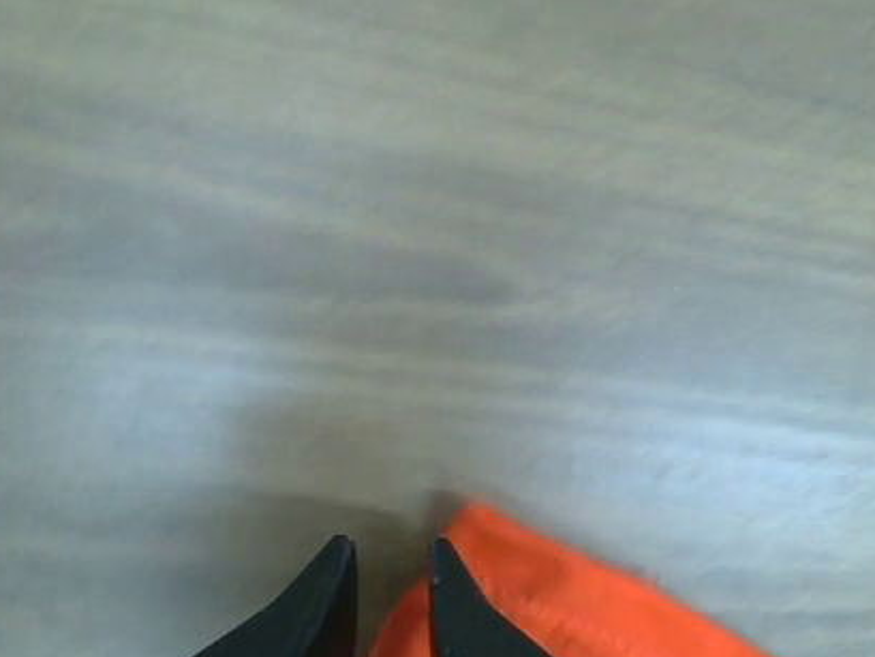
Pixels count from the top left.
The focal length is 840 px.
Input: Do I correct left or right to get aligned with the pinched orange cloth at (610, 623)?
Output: Right.
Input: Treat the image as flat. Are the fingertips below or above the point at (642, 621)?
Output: Above.
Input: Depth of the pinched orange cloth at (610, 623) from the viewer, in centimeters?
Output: 16.1 cm.
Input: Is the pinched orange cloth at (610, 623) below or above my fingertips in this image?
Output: Below.
